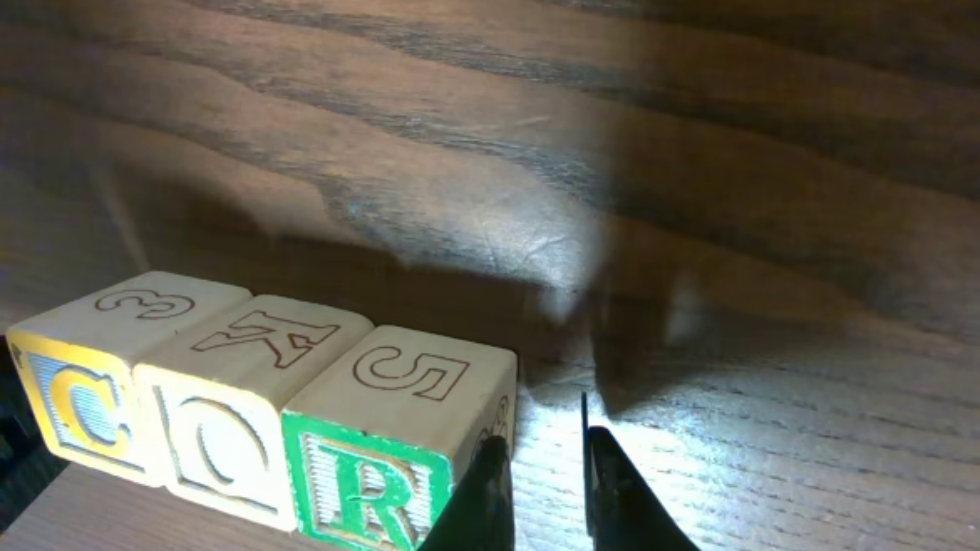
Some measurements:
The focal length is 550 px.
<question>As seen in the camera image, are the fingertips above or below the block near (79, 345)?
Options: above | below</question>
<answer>below</answer>
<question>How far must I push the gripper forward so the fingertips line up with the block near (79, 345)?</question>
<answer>0.9 cm</answer>
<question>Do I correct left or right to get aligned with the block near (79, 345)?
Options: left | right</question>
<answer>left</answer>
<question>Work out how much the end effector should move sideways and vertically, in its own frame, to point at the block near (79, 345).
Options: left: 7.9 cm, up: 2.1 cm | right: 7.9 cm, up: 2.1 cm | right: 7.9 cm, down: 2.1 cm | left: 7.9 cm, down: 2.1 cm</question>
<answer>left: 7.9 cm, up: 2.1 cm</answer>
